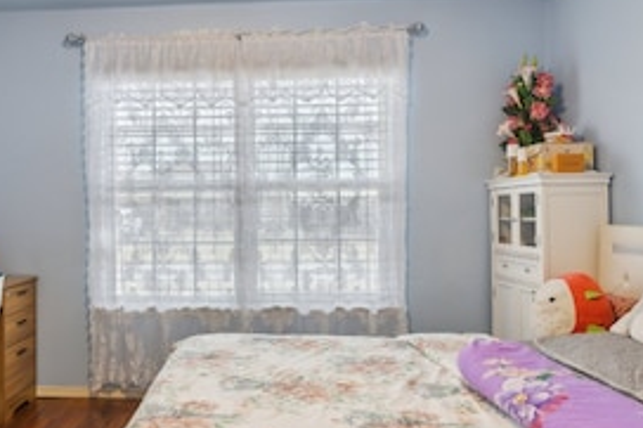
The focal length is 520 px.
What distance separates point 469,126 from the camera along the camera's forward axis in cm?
356

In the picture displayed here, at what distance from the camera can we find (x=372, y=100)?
345 centimetres

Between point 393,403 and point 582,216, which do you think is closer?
point 393,403

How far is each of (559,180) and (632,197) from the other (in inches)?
13.0

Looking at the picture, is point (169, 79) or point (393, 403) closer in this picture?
point (393, 403)

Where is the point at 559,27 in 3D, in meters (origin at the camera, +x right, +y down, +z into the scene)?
(1.38, -1.15, 3.46)

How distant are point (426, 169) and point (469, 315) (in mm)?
994

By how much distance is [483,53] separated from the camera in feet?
11.7

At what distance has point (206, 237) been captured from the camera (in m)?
3.32

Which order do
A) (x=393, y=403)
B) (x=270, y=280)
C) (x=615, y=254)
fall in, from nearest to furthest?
(x=393, y=403) < (x=615, y=254) < (x=270, y=280)

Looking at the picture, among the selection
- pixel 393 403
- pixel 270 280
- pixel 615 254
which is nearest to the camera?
pixel 393 403

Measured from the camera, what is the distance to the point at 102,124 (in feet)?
10.5

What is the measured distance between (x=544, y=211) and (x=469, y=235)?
26.7 inches

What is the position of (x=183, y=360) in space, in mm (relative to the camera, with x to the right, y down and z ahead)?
(-586, 591, 2045)

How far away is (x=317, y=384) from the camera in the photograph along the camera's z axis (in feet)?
6.20

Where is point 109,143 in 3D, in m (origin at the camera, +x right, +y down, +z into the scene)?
(-1.43, -0.48, 3.23)

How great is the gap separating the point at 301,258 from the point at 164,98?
1.38 meters

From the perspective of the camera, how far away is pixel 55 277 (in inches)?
129

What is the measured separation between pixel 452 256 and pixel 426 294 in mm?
297

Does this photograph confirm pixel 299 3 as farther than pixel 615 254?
Yes

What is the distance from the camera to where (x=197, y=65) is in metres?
3.26

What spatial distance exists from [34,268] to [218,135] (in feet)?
5.09

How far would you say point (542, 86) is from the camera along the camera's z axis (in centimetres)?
330
